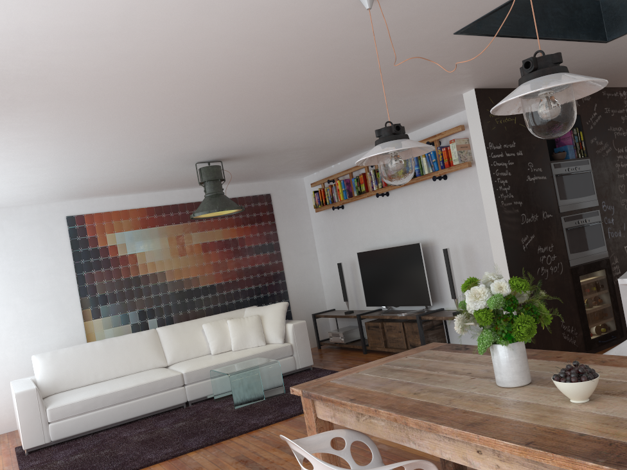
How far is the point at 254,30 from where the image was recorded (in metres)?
2.83

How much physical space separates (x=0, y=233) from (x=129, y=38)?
15.7ft

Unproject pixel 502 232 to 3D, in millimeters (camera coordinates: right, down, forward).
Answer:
(1601, -19, 4827)

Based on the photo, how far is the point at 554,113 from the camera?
6.08 feet

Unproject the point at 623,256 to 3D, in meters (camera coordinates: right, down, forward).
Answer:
(3.06, 0.21, 5.64)

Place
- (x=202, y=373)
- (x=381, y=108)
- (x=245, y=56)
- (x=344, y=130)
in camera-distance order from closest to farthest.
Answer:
(x=245, y=56) → (x=381, y=108) → (x=344, y=130) → (x=202, y=373)

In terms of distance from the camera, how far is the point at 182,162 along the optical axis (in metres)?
5.81

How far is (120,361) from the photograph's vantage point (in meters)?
6.14

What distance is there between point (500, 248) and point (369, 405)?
3.00 metres

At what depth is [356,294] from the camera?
780cm

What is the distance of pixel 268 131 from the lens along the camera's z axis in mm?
5113

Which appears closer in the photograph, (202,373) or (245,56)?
(245,56)

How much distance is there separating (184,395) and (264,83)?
3.58m

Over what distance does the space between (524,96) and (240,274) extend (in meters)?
6.29

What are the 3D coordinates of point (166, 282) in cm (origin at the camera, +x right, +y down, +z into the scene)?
(-190, 61, 736)

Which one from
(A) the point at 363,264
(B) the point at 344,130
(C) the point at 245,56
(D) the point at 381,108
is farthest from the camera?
(A) the point at 363,264

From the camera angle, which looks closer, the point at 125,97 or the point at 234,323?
the point at 125,97

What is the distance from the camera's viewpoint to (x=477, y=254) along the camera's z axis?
5.82m

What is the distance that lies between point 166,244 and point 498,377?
5865mm

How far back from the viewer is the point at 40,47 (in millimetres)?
2588

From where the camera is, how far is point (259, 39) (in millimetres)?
2958

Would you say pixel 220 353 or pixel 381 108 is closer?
pixel 381 108

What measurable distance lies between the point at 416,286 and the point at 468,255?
0.74 m
